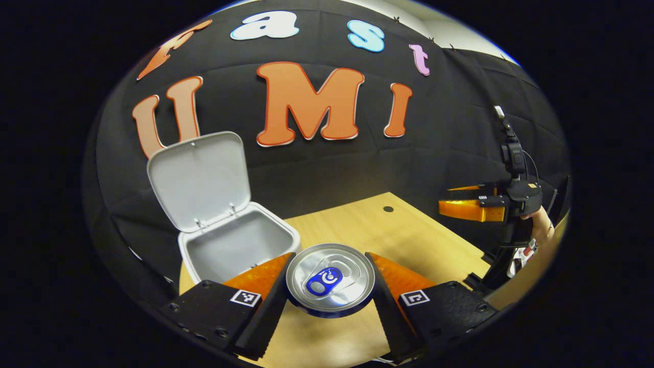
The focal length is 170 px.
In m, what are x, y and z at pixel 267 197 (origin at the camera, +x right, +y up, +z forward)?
(-0.238, -0.033, 0.627)

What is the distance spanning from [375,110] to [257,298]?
2.419 ft

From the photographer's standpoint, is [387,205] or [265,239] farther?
[387,205]

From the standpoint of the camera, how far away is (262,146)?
19.00 inches

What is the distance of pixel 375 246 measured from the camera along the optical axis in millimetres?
624

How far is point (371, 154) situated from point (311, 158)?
0.295 meters

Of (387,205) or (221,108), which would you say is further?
(387,205)

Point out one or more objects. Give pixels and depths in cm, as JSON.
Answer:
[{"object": "pop can", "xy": [330, 278], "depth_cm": 10.1}, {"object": "worktop", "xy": [409, 239], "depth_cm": 63.7}, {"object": "garbage bin", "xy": [239, 248], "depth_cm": 41.4}]

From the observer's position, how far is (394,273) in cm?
9.8

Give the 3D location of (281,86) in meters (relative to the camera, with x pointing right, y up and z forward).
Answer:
(-0.138, 0.358, 0.391)

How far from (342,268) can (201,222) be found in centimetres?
35.2

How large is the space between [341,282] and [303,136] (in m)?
0.525

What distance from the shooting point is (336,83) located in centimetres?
46.0

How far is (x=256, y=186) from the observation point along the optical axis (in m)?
0.572

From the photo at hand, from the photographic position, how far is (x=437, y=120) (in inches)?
26.57

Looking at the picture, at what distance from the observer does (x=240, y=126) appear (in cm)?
41.0

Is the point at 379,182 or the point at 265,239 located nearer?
the point at 265,239

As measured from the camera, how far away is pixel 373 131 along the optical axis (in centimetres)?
65.7
